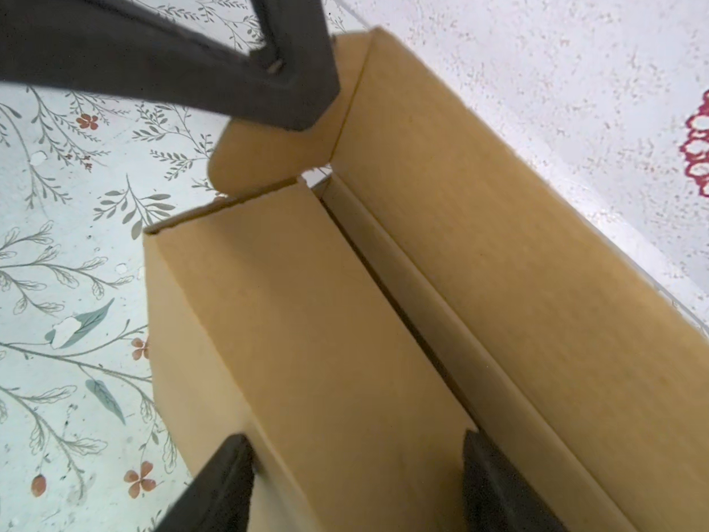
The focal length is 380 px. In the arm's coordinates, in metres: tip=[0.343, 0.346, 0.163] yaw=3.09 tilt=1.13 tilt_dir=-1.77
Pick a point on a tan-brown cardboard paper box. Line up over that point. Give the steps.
Tan-brown cardboard paper box: pixel (436, 252)
Where the gripper would land: (360, 458)
Offset right in the picture ≈ 0.018 m
Offset up in the picture ≈ 0.052 m
Picture right, in the arm's axes = (cos(yaw), sin(yaw)) = (cos(3.09), sin(3.09)) = (-0.999, 0.052)
Picture up, in the arm's axes = (-sin(yaw), cos(yaw)) = (-0.052, -0.999)
Move = offset right · picture right + offset up · picture up = 0.018 · (-0.999, 0.052) + 0.052 · (-0.052, -0.999) = (-0.021, -0.051) m
Target = tip + move = (0.343, 0.346) + (-0.021, -0.051) = (0.322, 0.295) m
Distance to move = √((-0.021)² + (-0.051)²) = 0.055 m
Lined up to begin with (within 0.02 m)? 0.055 ≥ 0.02, so no
